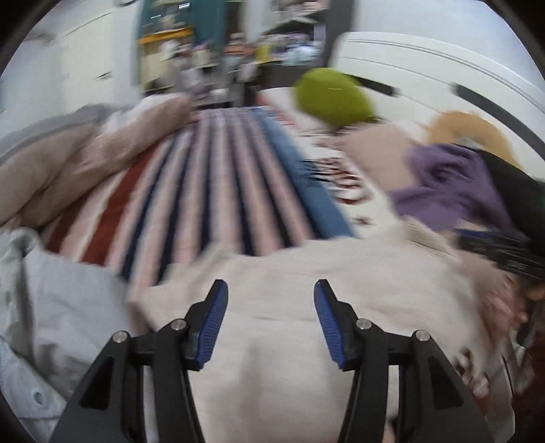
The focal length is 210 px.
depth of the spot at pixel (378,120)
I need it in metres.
It's about 0.664 m away.
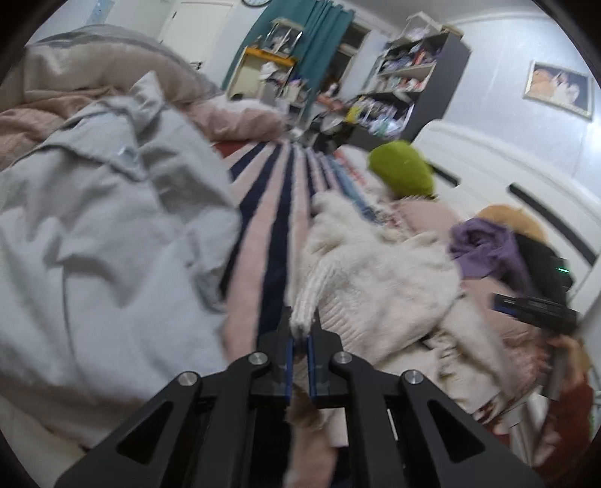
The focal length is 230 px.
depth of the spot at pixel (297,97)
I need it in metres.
It's about 2.355 m away.
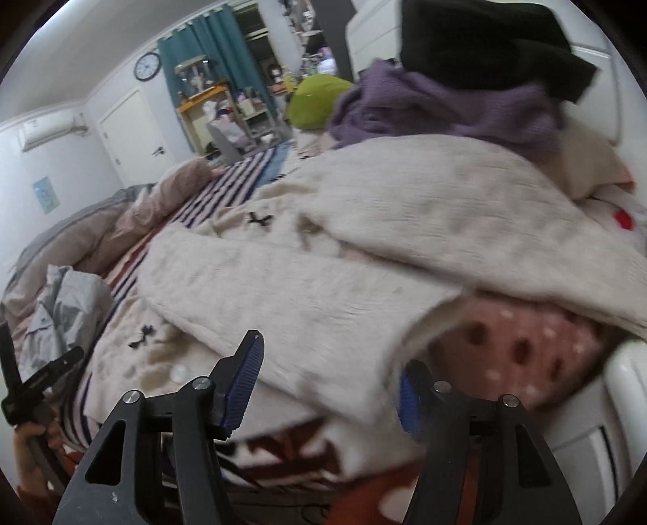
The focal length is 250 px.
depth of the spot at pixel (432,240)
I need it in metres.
It's about 0.183 m away.
